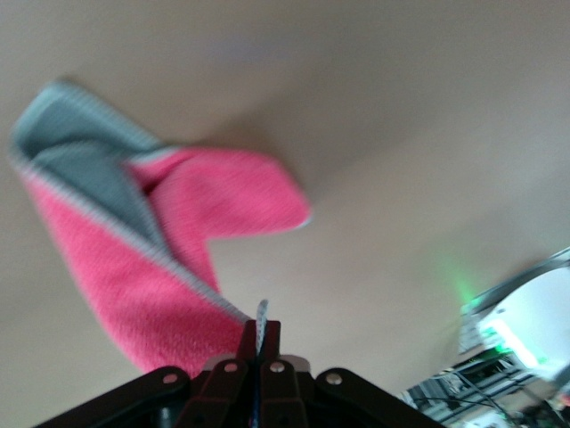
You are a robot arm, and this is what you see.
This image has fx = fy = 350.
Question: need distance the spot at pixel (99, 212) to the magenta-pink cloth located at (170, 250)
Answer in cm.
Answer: 4.3 centimeters

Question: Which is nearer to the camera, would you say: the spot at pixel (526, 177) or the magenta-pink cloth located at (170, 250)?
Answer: the magenta-pink cloth located at (170, 250)

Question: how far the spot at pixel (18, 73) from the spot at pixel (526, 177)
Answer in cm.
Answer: 40.6 centimeters

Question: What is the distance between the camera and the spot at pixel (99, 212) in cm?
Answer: 18.5 centimeters

